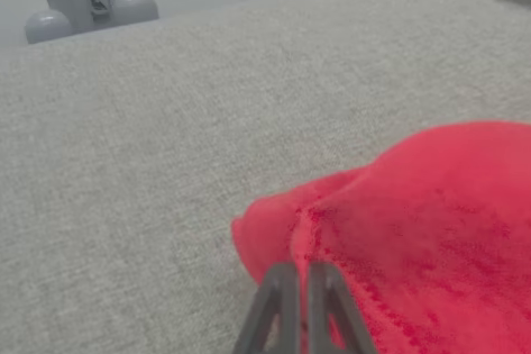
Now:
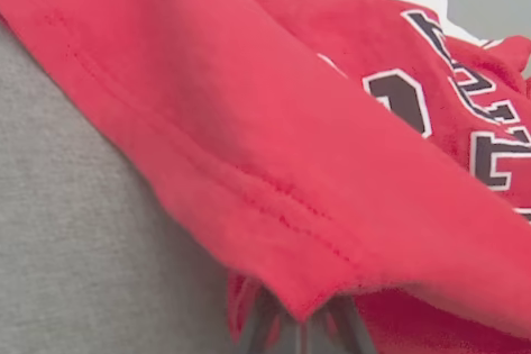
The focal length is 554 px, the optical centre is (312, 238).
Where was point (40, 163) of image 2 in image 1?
out of view
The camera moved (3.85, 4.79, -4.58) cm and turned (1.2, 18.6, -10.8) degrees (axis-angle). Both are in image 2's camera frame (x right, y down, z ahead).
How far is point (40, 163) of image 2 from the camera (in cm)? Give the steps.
Same point in image 1: out of view, so can't triangulate
Depth ≈ 15.8 cm
